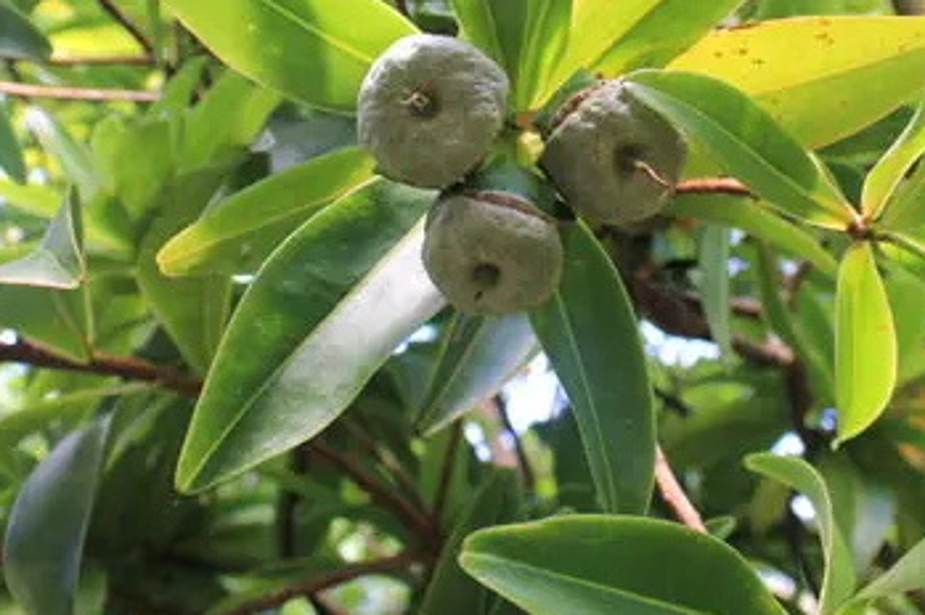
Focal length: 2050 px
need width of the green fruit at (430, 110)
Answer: 3.0 cm, roughly.
